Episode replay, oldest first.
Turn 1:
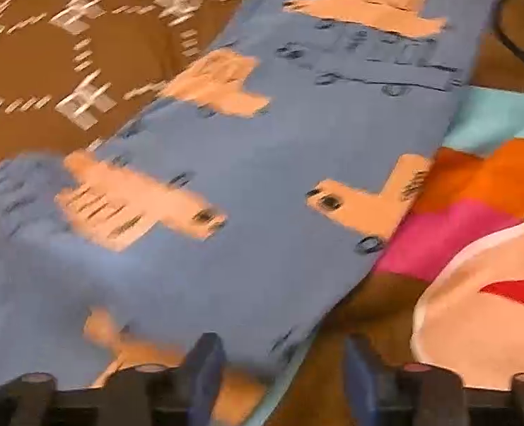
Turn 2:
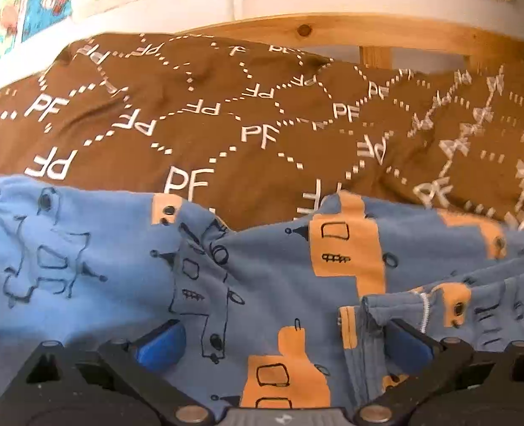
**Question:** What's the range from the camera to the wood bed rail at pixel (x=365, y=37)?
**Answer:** Maybe 39.8cm.

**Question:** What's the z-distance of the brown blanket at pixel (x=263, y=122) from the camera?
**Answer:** Looks like 27.0cm.

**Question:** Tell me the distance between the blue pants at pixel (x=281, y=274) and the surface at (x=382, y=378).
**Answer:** 8.1cm or so.

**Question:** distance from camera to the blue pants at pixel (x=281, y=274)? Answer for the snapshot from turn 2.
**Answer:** About 17.8cm.

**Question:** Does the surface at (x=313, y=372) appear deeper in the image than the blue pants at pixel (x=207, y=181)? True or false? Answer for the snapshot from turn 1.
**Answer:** False

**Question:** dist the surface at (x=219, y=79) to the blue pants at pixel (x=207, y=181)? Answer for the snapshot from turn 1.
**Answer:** The distance is about 7.8cm.

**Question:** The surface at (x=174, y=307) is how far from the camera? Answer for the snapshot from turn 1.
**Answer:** Approximately 20.1cm.

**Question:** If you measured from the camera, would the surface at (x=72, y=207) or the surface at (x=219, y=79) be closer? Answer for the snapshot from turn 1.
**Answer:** The surface at (x=72, y=207) sits closer.

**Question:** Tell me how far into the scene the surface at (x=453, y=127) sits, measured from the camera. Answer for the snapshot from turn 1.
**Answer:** Close to 23.3cm.

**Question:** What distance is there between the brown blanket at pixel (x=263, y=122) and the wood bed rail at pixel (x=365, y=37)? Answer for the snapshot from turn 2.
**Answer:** 27.1cm or so.

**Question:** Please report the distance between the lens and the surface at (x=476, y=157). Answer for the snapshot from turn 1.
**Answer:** The depth is 22.2cm.

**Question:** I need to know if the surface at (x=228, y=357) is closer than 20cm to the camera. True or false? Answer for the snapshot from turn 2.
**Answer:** True

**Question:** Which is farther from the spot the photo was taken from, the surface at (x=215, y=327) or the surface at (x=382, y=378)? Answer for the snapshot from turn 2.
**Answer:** The surface at (x=215, y=327) is the farther one.

